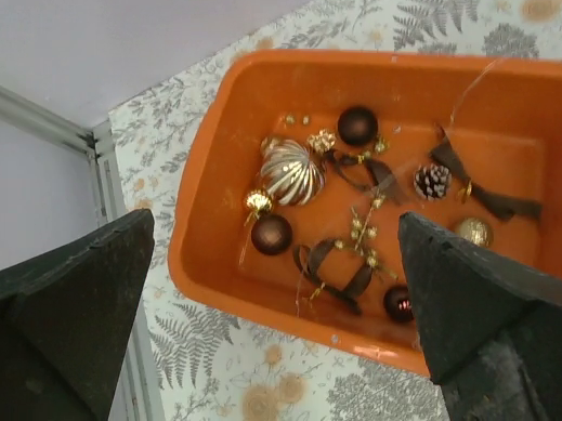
Sweeping across the picture rightward, which of the gold ball at (x=470, y=228) or the dark ball at (x=357, y=123) gets touched first?
Options: the dark ball | the gold ball
the dark ball

Treating the picture as a map oriented with south at the top, which is further south: the dark ball at (x=357, y=123) or the gold ball at (x=470, y=228)?
Options: the gold ball | the dark ball
the dark ball

If a vertical line is drawn on the image halfway between the gold ball at (x=470, y=228) and the dark ball at (x=357, y=123), is the dark ball at (x=357, y=123) to its right or left?
Options: right | left
left

